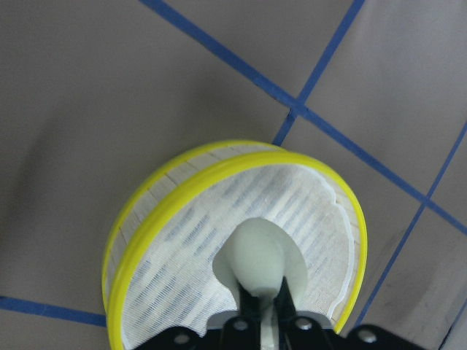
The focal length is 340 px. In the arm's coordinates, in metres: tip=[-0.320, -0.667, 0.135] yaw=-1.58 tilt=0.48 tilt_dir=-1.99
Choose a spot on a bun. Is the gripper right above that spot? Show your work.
Bun: pixel (257, 254)
Spot straight below the gripper: (188, 215)
Offset right in the picture ≈ -0.001 m
Offset up in the picture ≈ 0.023 m (as if seen from straight overhead; perspective puts the point's pixel below the landing spot)
Picture right, in the arm's axes = (cos(yaw), sin(yaw)) = (cos(-1.58), sin(-1.58)) = (-0.009, -1.000)
Picture up, in the arm's axes = (-sin(yaw), cos(yaw)) = (1.000, -0.009)
Move = offset right × picture right + offset up × picture up = -0.001 × (-0.009, -1.000) + 0.023 × (1.000, -0.009) = (0.023, 0.001) m
Target = tip + move = (-0.320, -0.667) + (0.023, 0.001) = (-0.297, -0.666) m
Distance to move = √(0.023² + 0.001²) = 0.023 m
Lined up (within 0.02 m)? 0.023 ≥ 0.02, so no
